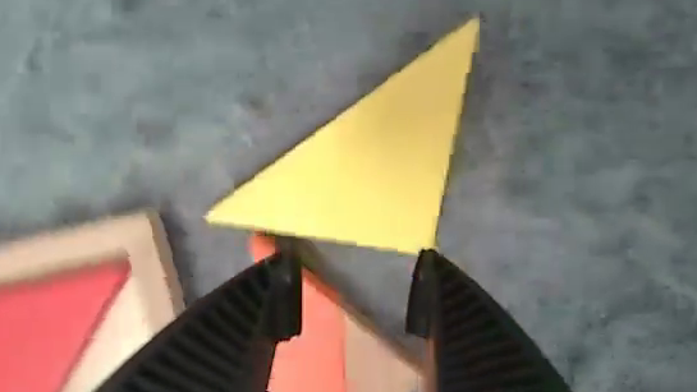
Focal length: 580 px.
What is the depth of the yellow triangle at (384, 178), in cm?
17.5
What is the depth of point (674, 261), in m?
0.171
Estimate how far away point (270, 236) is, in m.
0.183
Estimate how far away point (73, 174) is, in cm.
18.8
